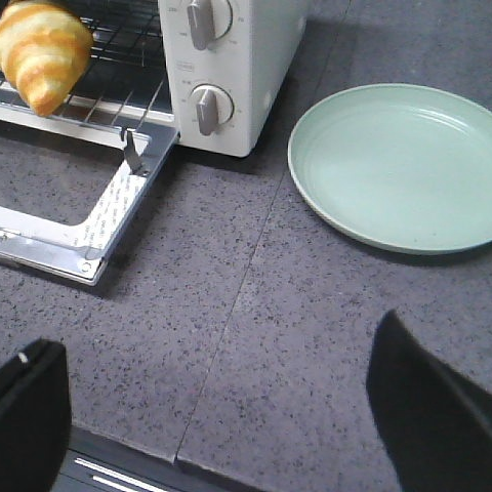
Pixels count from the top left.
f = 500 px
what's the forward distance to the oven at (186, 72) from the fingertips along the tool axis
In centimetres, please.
30.1

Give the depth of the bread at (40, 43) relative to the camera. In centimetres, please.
39.4

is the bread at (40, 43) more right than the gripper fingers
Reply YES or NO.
NO

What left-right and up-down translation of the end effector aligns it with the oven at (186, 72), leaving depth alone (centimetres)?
2.0 to the left and 5.1 up

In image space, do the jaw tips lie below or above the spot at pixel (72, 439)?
above

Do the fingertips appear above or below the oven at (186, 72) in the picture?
below

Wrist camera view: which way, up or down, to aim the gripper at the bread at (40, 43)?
up

